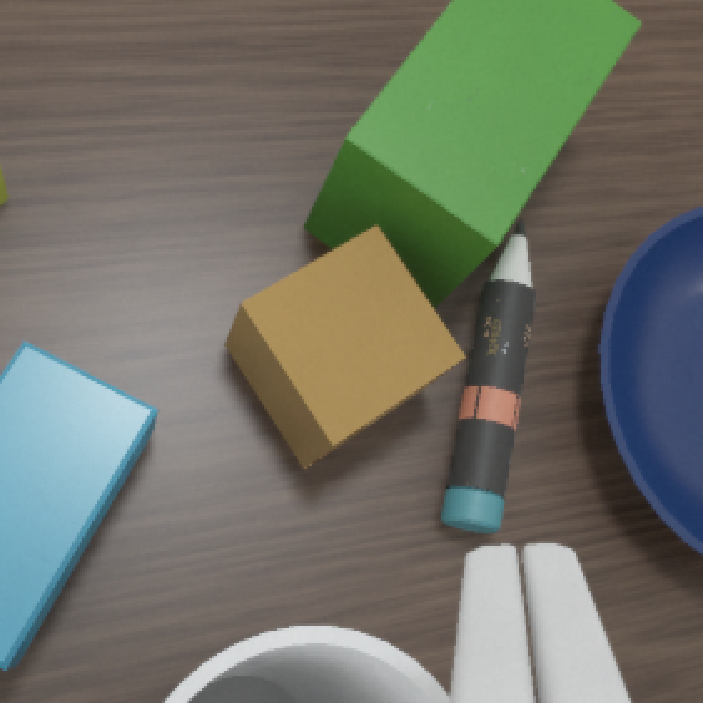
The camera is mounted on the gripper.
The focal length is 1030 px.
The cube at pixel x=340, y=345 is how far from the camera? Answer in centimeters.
27.9 cm
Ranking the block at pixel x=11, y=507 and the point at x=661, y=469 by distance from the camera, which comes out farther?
The point at x=661, y=469
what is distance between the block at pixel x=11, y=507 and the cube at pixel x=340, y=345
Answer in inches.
3.5 in
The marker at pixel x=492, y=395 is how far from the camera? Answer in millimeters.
314 mm
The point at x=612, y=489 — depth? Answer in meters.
0.334 m
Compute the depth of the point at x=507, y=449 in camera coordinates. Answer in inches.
12.3 in
